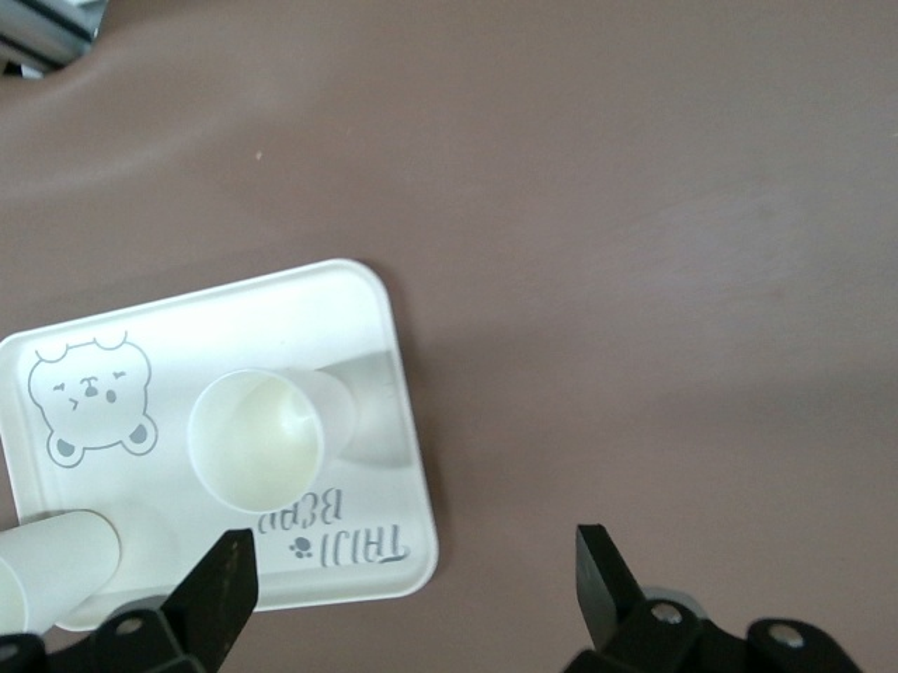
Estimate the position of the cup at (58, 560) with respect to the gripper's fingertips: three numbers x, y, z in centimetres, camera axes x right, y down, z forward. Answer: -24.8, 8.6, 19.0
